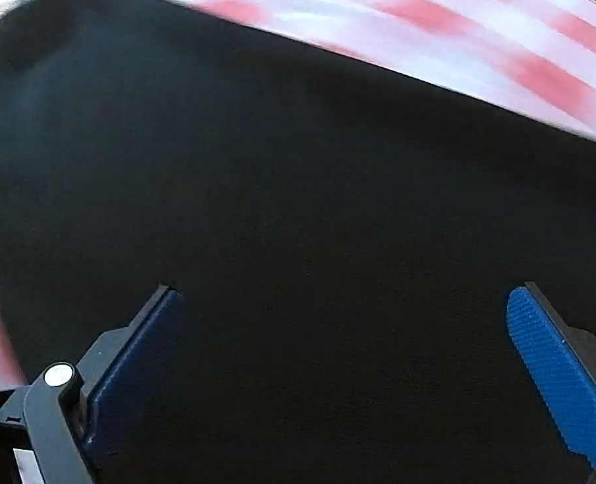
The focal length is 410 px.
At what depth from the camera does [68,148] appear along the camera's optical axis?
0.218 meters

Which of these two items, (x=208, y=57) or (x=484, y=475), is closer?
(x=484, y=475)

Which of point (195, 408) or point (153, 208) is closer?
point (195, 408)

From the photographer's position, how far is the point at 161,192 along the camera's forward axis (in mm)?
196

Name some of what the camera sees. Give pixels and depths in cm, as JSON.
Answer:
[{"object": "black pants", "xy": [333, 171], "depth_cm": 19.3}]

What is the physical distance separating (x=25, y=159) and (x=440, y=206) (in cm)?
24.8

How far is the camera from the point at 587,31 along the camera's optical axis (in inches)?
10.13

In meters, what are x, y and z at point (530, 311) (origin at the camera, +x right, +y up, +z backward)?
(0.060, -0.020, -0.094)

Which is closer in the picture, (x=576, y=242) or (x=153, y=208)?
(x=576, y=242)

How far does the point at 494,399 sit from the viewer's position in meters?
0.134

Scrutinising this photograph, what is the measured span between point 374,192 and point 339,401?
94mm

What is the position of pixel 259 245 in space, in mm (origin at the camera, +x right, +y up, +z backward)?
(-17, -2, -178)

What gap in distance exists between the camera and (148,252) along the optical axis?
0.181m

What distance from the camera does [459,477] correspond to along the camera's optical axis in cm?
12.3

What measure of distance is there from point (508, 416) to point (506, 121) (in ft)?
0.479

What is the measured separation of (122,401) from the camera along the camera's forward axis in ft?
0.260

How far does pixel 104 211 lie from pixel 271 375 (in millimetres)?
117

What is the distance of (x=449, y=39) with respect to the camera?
9.85 inches
